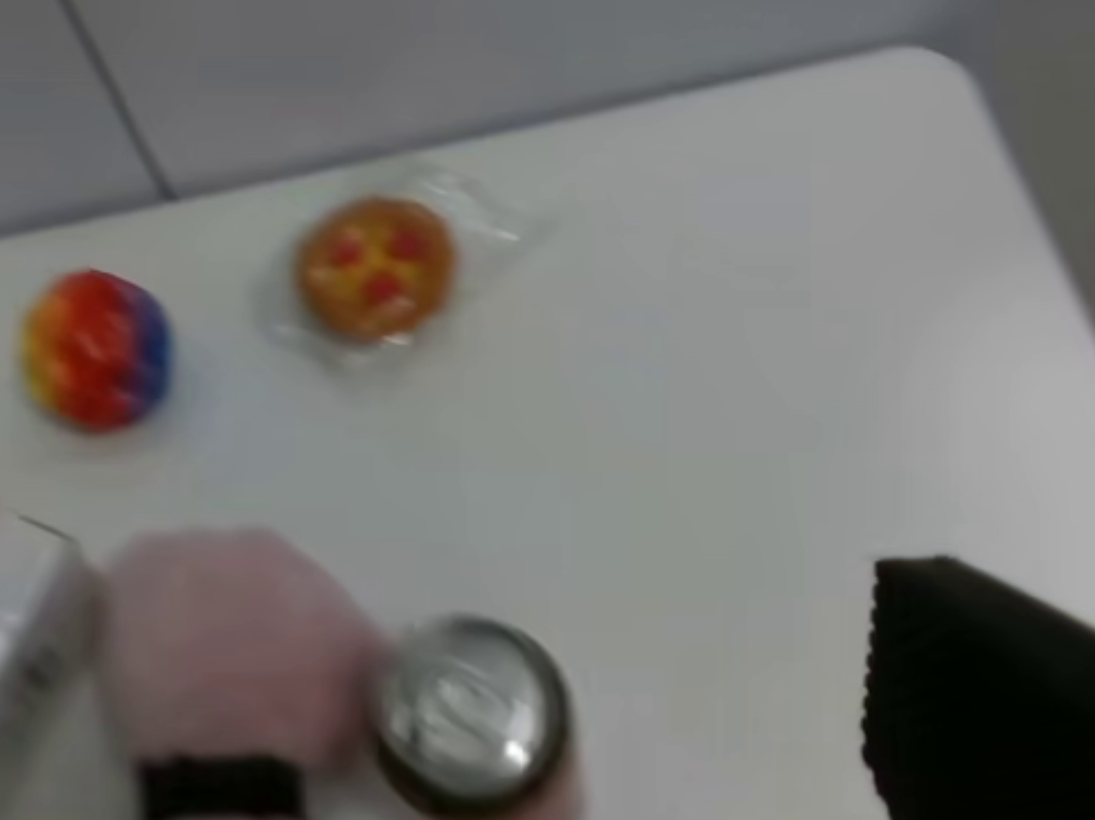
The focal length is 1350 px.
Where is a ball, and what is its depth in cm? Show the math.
Pixel: (95, 332)
Edges: (96, 271), (96, 431)
Size in the image = 431 - 271 = 160 px
Real size ~ 7.0 cm
Distance from the camera = focal length * real size / size in the image = 1350 * 7.0 / 160 = 59.1 cm
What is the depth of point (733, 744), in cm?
48.7
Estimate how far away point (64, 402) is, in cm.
58.9
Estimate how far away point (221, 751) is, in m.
0.451
